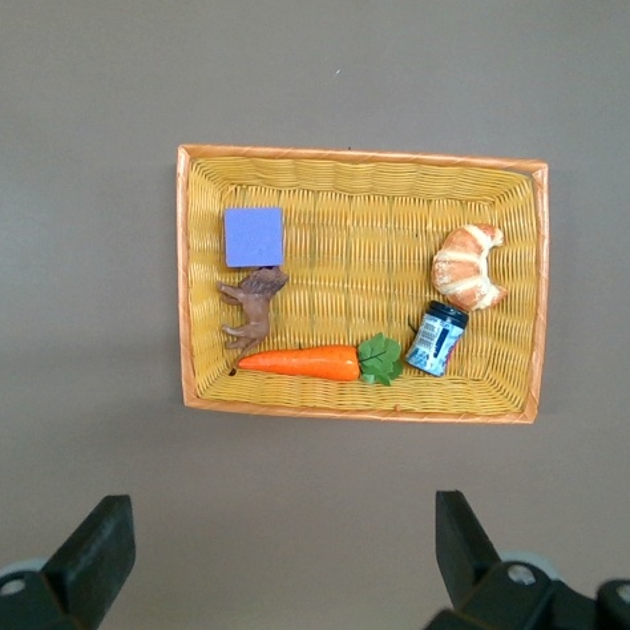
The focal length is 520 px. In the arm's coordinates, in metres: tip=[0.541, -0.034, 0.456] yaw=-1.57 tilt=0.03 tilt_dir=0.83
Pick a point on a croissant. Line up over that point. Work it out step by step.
Croissant: at (460, 270)
Where the gripper would land: (317, 327)
Gap right in the image ≈ 0.159 m
Gap up in the image ≈ 0.067 m
Image right, in the arm's axes = (cos(yaw), sin(yaw)) = (cos(-1.57), sin(-1.57)) = (0.001, -1.000)
Image up, in the arm's axes = (-sin(yaw), cos(yaw)) = (1.000, 0.001)
Move = gap right · image right + gap up · image up = 0.159 · (0.001, -1.000) + 0.067 · (1.000, 0.001) = (0.067, -0.159) m
Target = tip + move = (0.541, -0.034) + (0.067, -0.159) = (0.608, -0.193) m
Distance to move = √(0.067² + (-0.159)²) = 0.173 m
Lined up to begin with (within 0.02 m)? 0.173 ≥ 0.02, so no
